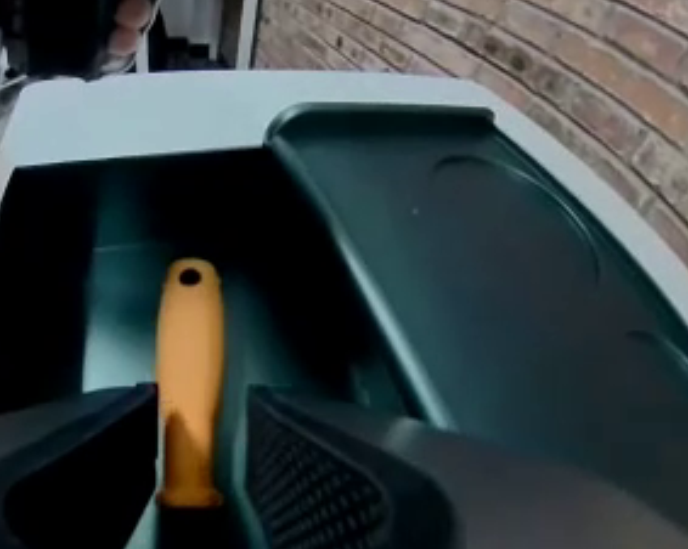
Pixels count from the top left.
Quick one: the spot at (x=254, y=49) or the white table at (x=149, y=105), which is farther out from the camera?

The spot at (x=254, y=49) sits farther back.

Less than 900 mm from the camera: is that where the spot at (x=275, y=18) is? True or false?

false

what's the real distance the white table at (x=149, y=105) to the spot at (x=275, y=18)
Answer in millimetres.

roughly 1315 mm

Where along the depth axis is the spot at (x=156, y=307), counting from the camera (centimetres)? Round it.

Approximately 15 cm.

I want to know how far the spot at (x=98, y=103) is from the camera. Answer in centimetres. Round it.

It's roughly 24 cm from the lens.

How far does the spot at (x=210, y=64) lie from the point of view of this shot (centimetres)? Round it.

I'd estimate 178 cm.

